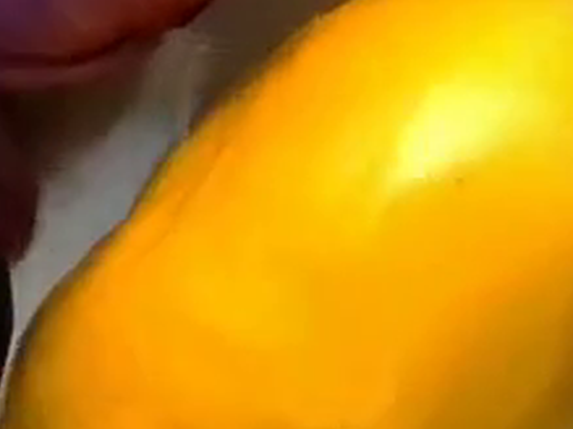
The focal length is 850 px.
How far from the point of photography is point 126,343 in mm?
80

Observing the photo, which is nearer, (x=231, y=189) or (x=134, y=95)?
(x=231, y=189)

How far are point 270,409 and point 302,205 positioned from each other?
1.9 cm

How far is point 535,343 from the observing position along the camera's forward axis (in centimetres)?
7.5

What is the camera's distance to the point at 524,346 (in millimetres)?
74

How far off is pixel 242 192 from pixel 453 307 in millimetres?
21

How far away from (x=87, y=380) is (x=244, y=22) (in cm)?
6.0

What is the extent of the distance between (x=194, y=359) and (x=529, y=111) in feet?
0.118

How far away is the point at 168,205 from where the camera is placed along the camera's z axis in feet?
0.265

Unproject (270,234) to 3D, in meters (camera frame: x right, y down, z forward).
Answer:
(-0.001, 0.002, 0.073)

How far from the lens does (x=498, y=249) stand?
0.231 ft

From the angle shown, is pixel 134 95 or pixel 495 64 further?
pixel 134 95

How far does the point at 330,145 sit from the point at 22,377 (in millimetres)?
44

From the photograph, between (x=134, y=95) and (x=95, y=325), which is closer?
(x=95, y=325)

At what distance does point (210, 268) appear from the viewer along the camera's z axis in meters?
0.076

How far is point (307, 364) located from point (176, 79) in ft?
0.216

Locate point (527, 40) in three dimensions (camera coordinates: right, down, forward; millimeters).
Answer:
(20, -14, 70)

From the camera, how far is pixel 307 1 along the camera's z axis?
0.117 m

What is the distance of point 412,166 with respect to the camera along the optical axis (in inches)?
2.73

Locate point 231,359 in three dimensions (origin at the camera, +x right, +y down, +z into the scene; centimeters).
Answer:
(-0.5, 1.3, 7.6)

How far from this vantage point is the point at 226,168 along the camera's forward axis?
7.7 cm
